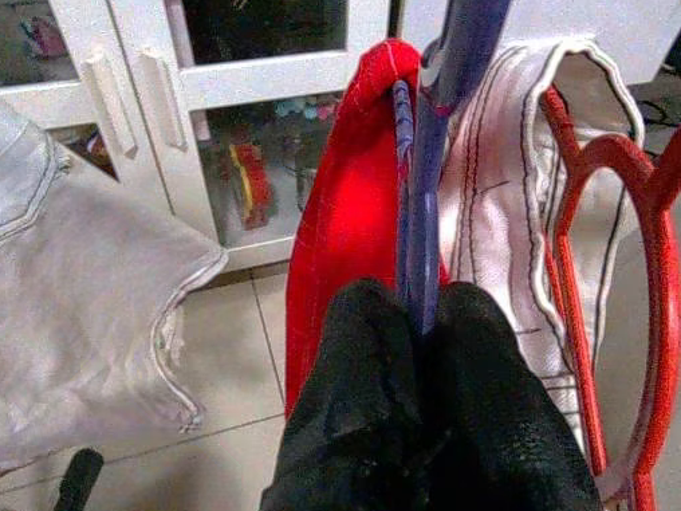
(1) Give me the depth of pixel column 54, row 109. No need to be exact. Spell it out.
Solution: Seventy-five centimetres.
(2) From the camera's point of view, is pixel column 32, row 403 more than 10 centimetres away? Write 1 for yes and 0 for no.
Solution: 1
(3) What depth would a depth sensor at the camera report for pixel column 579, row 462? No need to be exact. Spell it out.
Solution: Six centimetres.
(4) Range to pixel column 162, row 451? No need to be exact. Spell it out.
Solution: Ninety centimetres.
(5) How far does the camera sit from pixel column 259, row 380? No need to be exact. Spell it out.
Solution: Ninety-eight centimetres.
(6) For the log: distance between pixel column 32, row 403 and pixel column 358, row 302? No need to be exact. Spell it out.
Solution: Thirty-five centimetres.
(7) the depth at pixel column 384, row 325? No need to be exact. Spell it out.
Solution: Seven centimetres.
